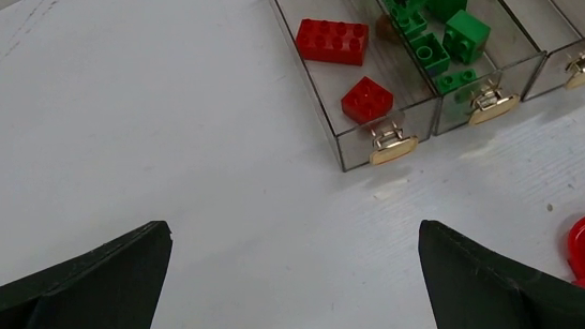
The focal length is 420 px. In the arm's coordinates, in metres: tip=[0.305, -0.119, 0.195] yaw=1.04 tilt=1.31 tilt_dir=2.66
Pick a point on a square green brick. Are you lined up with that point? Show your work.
Square green brick: pixel (426, 46)
Spot straight below the gripper: (341, 304)
Offset right in the image ≈ 0.086 m
Offset up in the image ≈ 0.212 m
Image right, in the arm's axes = (cos(yaw), sin(yaw)) = (cos(1.04), sin(1.04)) = (0.506, 0.862)
Image up, in the arm's axes = (-sin(yaw), cos(yaw)) = (-0.862, 0.506)
Move = offset right * image right + offset up * image up = 0.086 * (0.506, 0.862) + 0.212 * (-0.862, 0.506) = (-0.139, 0.181) m
Target = tip + move = (0.305, -0.119) + (-0.139, 0.181) = (0.166, 0.062) m
Length of the move = sqrt((-0.139)^2 + 0.181^2) = 0.228 m
Lined up (within 0.02 m)? 0.228 >= 0.02, so no
